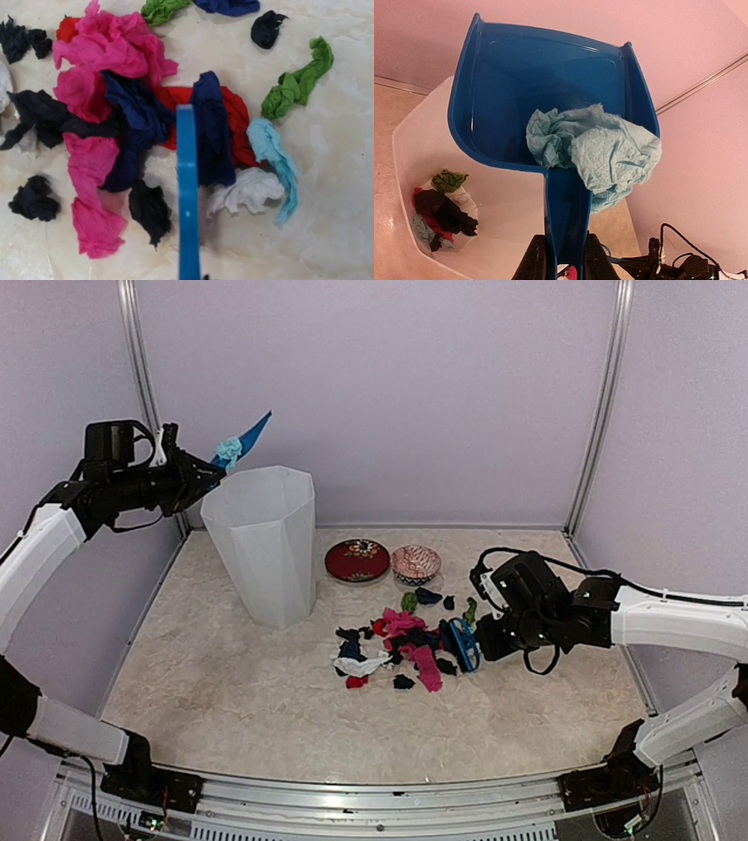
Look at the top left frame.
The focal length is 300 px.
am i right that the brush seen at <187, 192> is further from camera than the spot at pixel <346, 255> No.
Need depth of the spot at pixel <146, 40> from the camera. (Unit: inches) 9.0 inches.
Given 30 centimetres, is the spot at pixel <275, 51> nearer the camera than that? Yes.
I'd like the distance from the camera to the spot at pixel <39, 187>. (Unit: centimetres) 21.4 centimetres.
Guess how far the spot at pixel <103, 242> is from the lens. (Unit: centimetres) 20.5 centimetres.
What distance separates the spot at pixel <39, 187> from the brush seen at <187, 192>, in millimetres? 150 millimetres.
